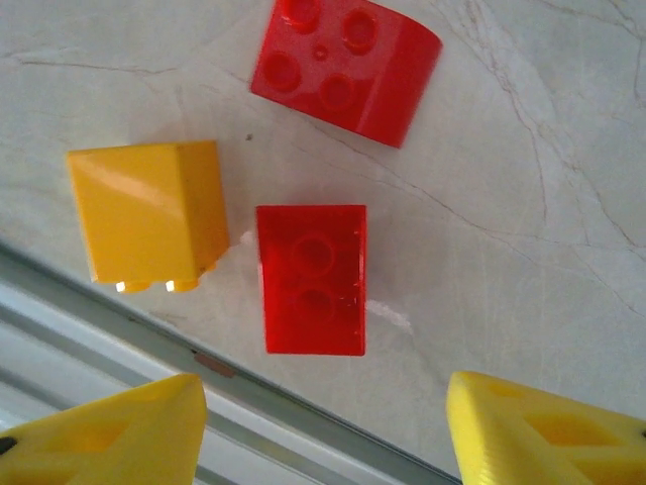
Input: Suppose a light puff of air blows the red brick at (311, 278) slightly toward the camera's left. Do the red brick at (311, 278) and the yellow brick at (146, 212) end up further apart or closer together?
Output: Closer together.
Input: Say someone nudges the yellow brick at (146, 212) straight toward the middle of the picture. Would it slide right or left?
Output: Right.
